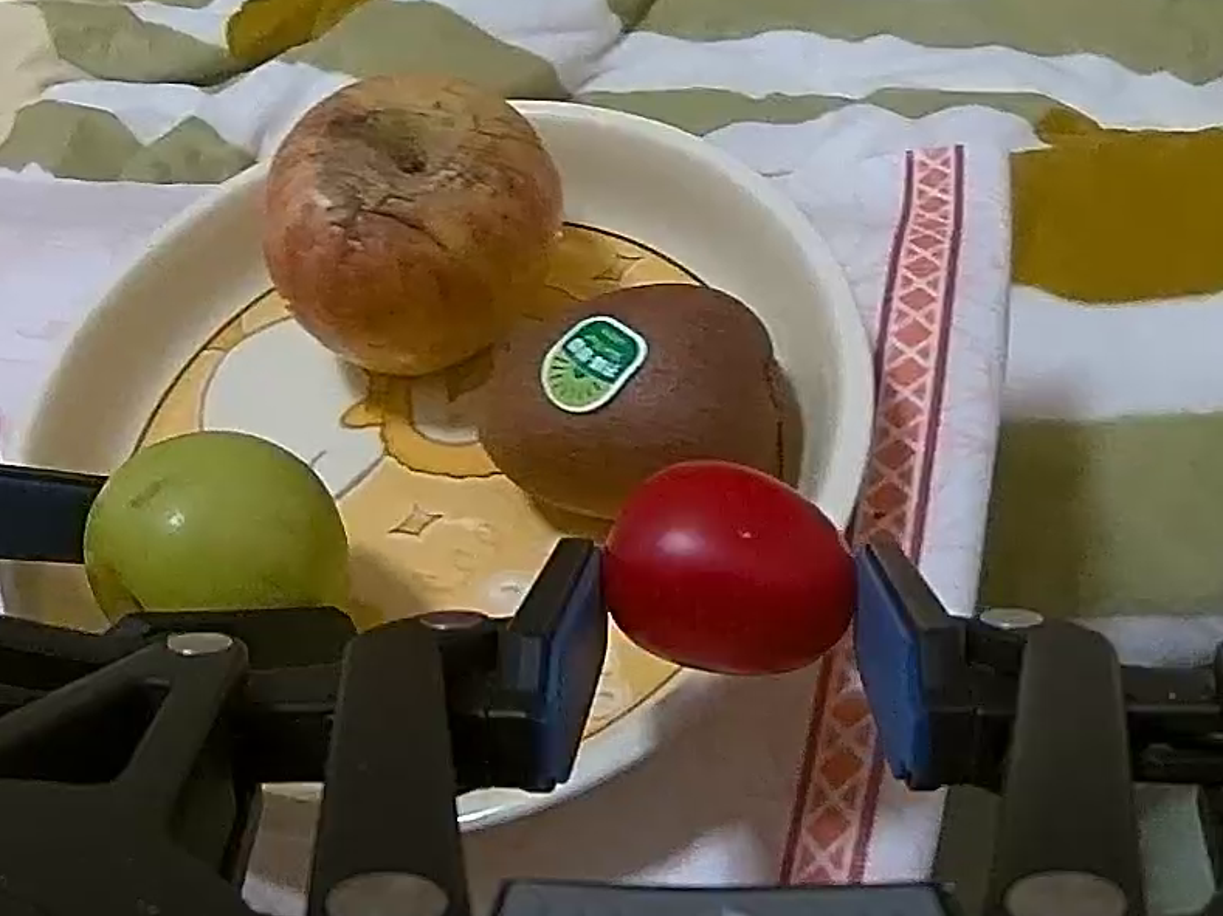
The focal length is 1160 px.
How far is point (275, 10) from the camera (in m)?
0.75
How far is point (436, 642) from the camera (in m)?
0.10
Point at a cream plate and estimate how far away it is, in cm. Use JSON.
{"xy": [785, 256], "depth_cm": 26.7}
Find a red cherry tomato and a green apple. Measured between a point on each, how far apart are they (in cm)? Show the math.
Red cherry tomato: at (729, 568), depth ≈ 13.3 cm
Green apple: at (216, 526), depth ≈ 19.5 cm
Difference across the image ≈ 9.4 cm
Depth difference = 19.5 − 13.3 = 6.2 cm
Total distance = √(difference across the image² + depth difference²) = √(9.4² + 6.2²) = 11.3 cm
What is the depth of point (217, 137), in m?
0.61
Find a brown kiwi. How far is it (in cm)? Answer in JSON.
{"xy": [658, 409], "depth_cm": 22.1}
